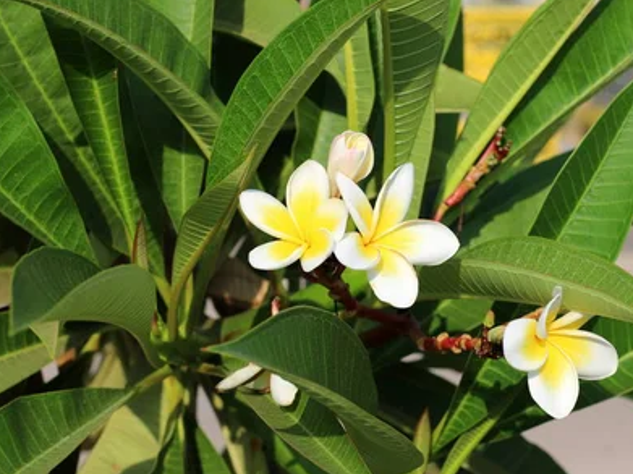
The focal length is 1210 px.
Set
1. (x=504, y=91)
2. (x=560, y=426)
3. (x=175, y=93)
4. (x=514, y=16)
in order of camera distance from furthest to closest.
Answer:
1. (x=514, y=16)
2. (x=560, y=426)
3. (x=504, y=91)
4. (x=175, y=93)

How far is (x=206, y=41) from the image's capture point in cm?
61

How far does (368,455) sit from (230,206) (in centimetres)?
14

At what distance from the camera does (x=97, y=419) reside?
549 mm

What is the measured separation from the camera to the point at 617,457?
3.01 m

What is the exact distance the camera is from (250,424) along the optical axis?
68 cm

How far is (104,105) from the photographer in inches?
23.9

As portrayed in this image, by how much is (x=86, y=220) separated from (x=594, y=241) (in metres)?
0.27

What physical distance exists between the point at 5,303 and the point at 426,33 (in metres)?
0.26

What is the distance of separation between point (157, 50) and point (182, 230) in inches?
3.2

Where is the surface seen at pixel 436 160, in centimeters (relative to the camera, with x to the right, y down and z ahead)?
(7, -5, 71)

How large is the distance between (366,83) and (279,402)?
19cm

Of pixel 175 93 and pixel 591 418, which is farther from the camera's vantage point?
pixel 591 418

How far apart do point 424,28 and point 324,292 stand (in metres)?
0.15

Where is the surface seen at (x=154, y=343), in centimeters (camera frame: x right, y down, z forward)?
(-8, 5, 60)

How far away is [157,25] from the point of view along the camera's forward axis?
20.6 inches

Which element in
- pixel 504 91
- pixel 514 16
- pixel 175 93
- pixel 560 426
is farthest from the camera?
pixel 514 16

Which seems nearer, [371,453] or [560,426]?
[371,453]

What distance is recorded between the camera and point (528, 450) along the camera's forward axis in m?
0.80

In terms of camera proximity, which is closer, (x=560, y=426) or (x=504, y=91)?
(x=504, y=91)

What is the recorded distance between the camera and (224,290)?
0.73 meters

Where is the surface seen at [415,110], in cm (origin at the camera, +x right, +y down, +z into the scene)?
(5, -6, 60)

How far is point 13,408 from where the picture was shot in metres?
0.53
